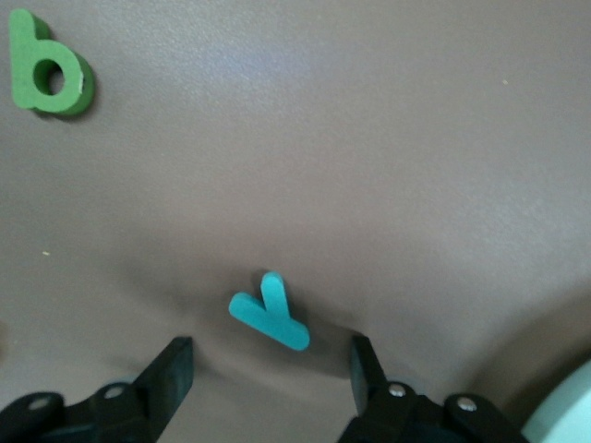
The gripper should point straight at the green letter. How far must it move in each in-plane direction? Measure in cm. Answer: Left 8.0 cm, up 12.2 cm
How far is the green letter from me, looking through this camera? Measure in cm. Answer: 12.2 cm
